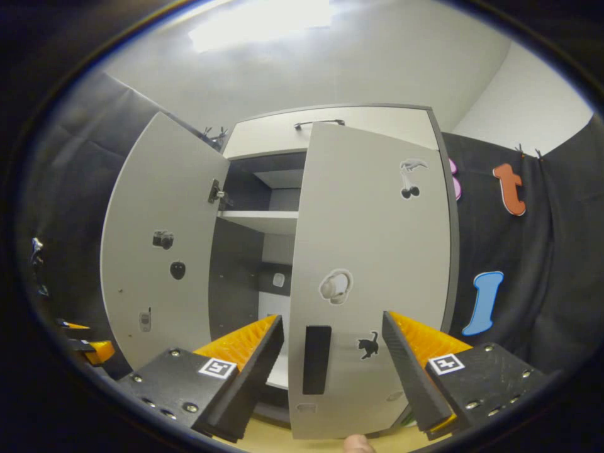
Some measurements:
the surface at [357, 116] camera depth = 39.1 centimeters
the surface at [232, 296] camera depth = 52.0 centimeters
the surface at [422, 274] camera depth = 26.4 centimeters
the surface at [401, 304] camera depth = 25.5 centimeters
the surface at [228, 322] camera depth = 48.3 centimeters
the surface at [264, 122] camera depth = 46.6 centimeters
